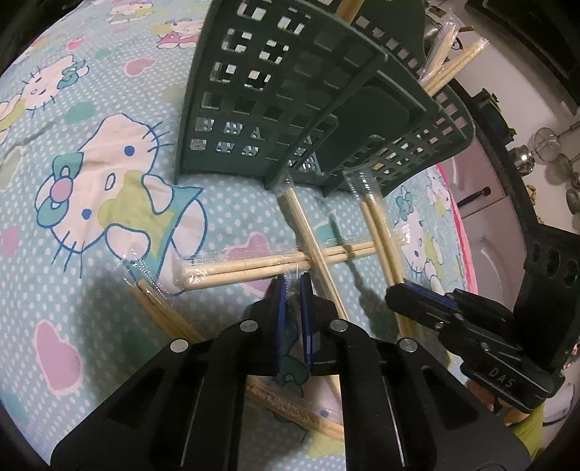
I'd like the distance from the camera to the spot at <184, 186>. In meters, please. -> 0.111
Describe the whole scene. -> A dark green plastic holder with a lattice of holes stands on a light blue cloth with a cartoon cat, heart and polka dot pattern. Several pairs of wooden chopsticks in clear wrappers lie on the cloth in front of it, and more sticks poke out of the holder. A black gripper reaches in from the bottom of the view, and a hand is partly visible at the lower right.
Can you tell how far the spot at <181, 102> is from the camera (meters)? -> 0.130
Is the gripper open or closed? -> The gripper is open, with a gap between its two fingers.
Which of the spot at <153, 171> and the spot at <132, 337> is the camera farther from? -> spot at <153, 171>
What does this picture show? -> It shows a black gripper over wrapped wooden chopsticks on a cartoon cat patterned cloth, next to a dark green holder.
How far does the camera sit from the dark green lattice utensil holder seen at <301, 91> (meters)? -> 0.077
